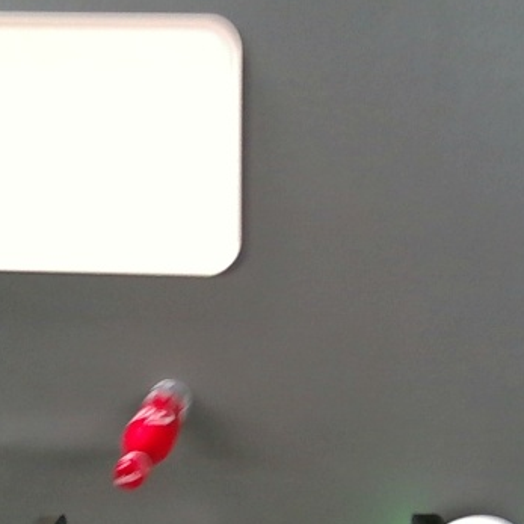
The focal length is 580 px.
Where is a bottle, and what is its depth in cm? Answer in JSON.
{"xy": [150, 434], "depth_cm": 61.5}
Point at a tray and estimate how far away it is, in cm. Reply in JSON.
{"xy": [67, 141], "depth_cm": 63.3}
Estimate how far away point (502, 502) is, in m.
0.722
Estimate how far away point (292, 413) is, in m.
0.703
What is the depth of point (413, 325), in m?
0.669
